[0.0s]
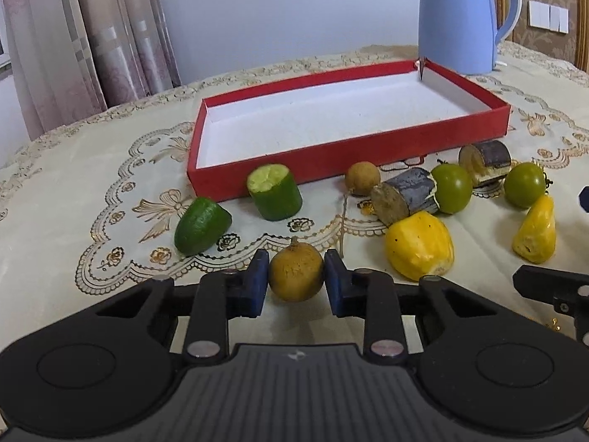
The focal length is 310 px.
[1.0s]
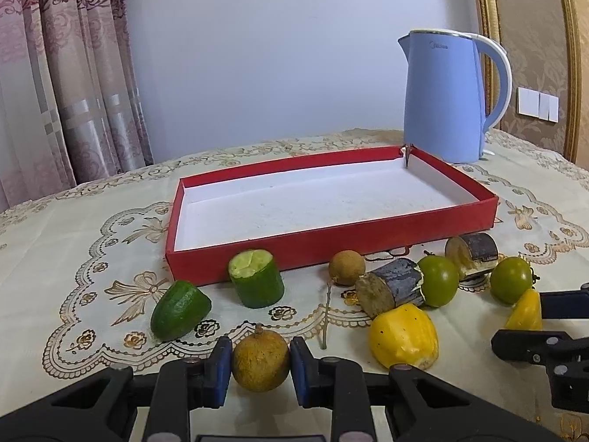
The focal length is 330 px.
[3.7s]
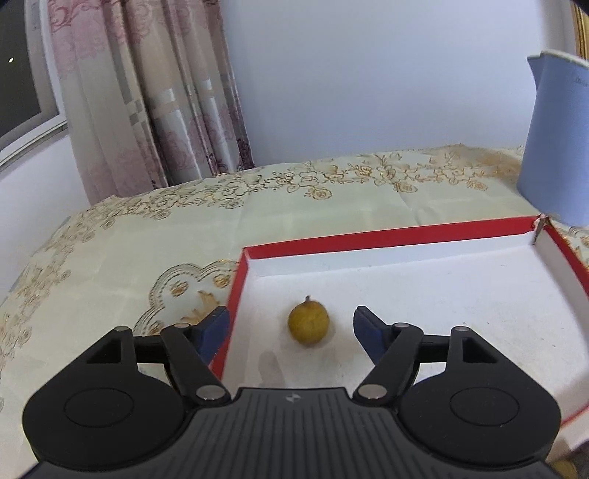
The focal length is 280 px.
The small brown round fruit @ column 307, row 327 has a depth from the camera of 184 millimetres.
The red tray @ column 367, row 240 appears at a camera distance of 237 millimetres.
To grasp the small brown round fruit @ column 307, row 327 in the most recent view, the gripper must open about 32 millimetres.
